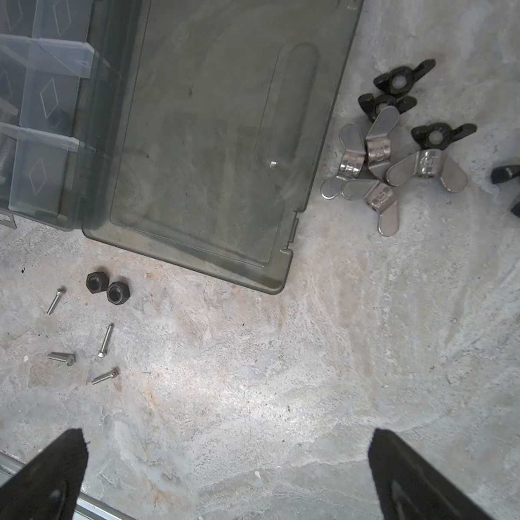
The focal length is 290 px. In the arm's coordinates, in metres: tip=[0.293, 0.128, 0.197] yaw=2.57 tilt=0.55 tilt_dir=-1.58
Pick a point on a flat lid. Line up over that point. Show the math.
Flat lid: pixel (206, 134)
Where the gripper would land: (283, 333)
Gap right in the image ≈ -0.071 m
Gap up in the image ≈ 0.177 m
Image right, in the arm's axes = (cos(yaw), sin(yaw)) = (cos(2.57), sin(2.57)) = (-0.841, 0.541)
Image up, in the arm's axes = (-sin(yaw), cos(yaw)) = (-0.541, -0.841)
Move = gap right · image right + gap up · image up = -0.071 · (-0.841, 0.541) + 0.177 · (-0.541, -0.841) = (-0.036, -0.187) m
Target = tip + move = (0.293, 0.128) + (-0.036, -0.187) = (0.257, -0.059) m
Distance to move = √((-0.036)² + (-0.187)²) = 0.190 m
Lined up before the move (within 0.02 m)? 0.190 ≥ 0.02, so no
